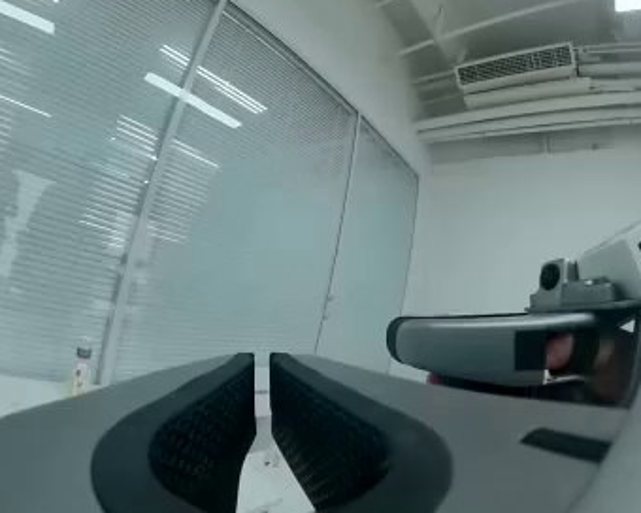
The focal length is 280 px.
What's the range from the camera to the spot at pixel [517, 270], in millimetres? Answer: 2151 mm
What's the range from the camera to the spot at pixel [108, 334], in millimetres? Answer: 752 mm
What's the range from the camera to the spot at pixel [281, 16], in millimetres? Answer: 1148 mm
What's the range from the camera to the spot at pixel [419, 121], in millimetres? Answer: 2349 mm
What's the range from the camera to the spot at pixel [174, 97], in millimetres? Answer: 842 mm
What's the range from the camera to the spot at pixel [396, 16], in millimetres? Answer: 1968 mm
